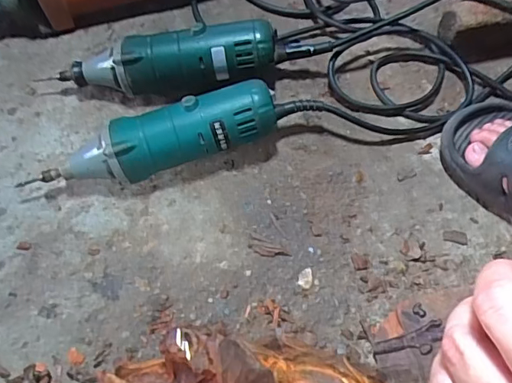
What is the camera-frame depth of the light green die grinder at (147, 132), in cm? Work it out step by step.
Edge pixels: (16, 185), (275, 104)
True span parallel to the image plane ≈ 24.0 cm
Apparent span = √((275 - 16)² + (185 - 104)²) = 271 px
Focal length ≈ 470 px
Distance = focal length · true span / apparent span = 470 · 24.0 / 271 = 41.6 cm
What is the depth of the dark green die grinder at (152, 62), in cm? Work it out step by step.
Edge pixels: (56, 77), (275, 44)
True span parallel to the image plane ≈ 21.3 cm
Apparent span = √((275 - 56)² + (77 - 44)²) = 221 px
Distance = focal length · true span / apparent span = 470 · 21.3 / 221 = 45.3 cm
